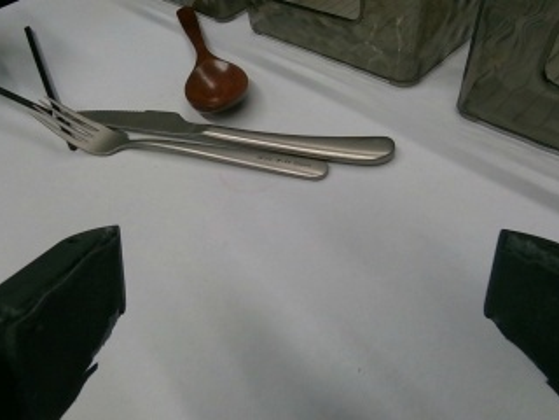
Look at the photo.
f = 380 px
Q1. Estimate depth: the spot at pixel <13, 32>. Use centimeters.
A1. 40.0cm

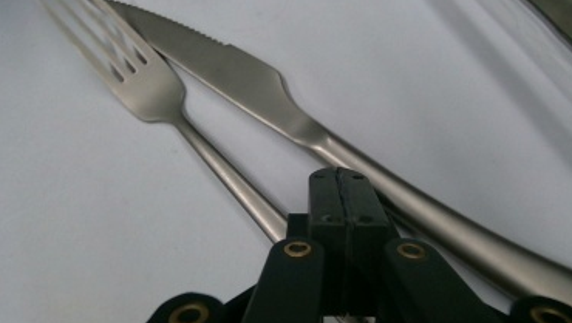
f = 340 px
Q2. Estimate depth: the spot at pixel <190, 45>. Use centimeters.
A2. 14.3cm

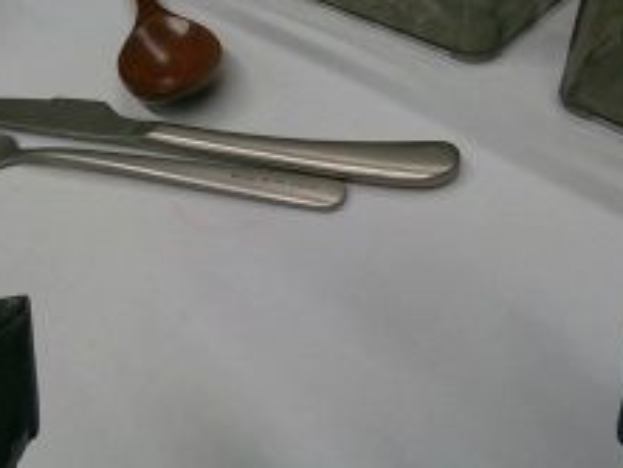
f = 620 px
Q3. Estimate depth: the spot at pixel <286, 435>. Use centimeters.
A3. 14.8cm

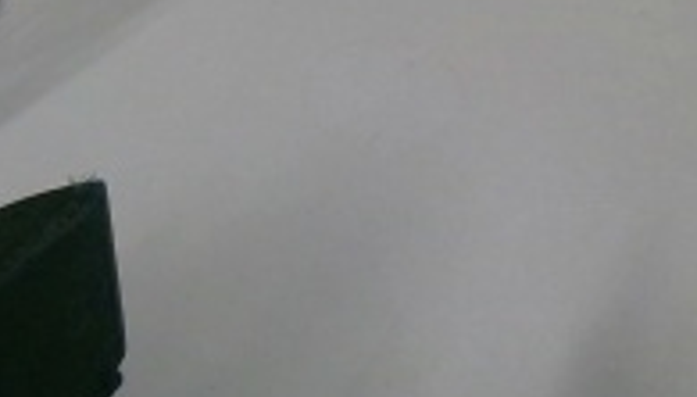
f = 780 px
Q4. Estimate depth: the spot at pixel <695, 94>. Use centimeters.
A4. 19.4cm

